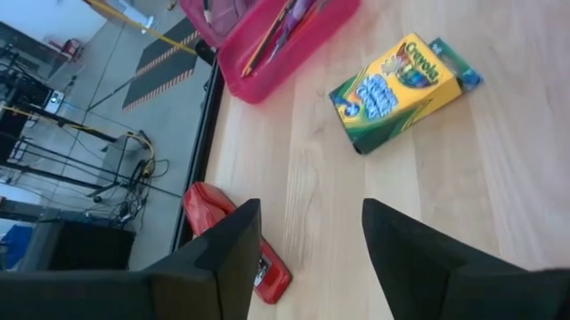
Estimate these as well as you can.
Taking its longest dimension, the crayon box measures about 11 cm.
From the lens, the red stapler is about 27 cm away.
